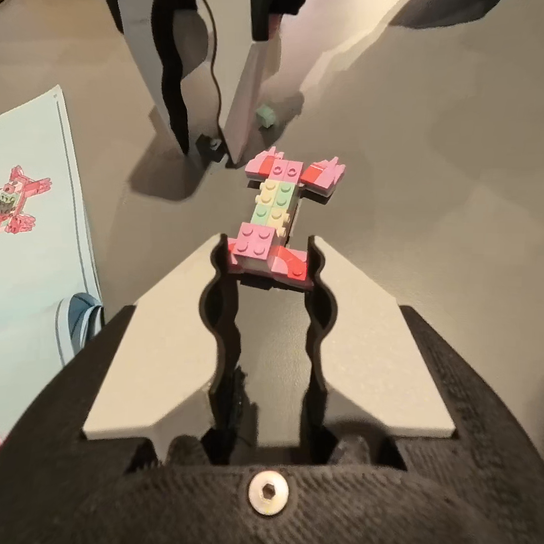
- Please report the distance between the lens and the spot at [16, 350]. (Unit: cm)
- In camera coordinates, the spot at [16, 350] has a depth of 14.2 cm.
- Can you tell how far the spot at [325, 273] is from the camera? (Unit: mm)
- The spot at [325, 273] has a depth from the camera of 108 mm.
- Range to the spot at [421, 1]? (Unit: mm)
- The z-distance from the camera to the spot at [421, 1] is 232 mm.
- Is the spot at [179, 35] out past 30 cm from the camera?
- no
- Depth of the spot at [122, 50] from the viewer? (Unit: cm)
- Measured from the camera, the spot at [122, 50] is 26.5 cm away.
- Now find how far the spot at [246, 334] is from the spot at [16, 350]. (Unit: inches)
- The straight-line distance between the spot at [16, 350] and the spot at [246, 334] is 4.0 in.
